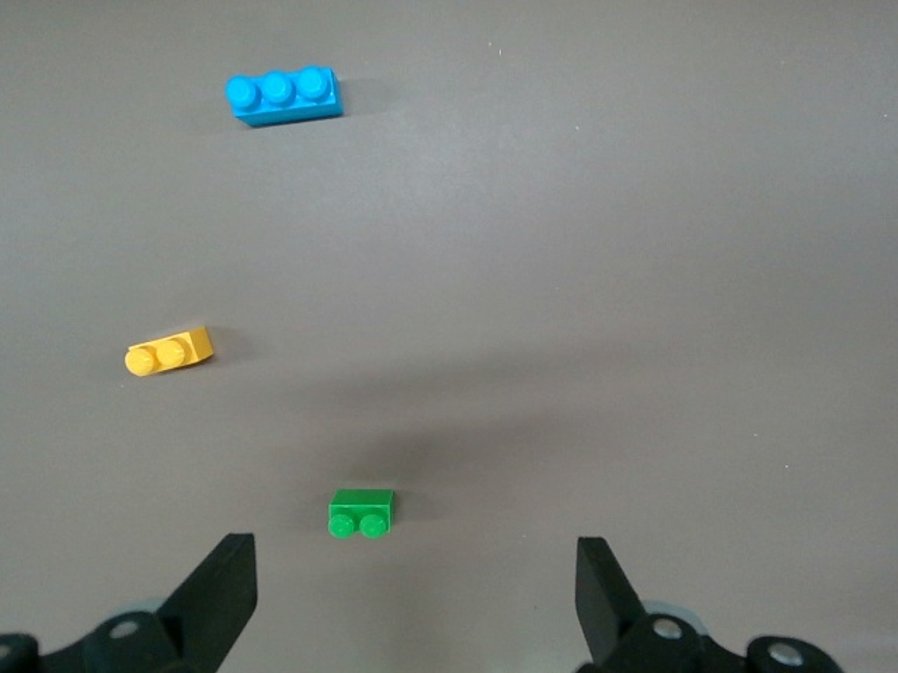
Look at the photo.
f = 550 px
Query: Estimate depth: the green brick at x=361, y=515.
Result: Roughly 55.5cm from the viewpoint.
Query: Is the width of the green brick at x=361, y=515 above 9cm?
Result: no
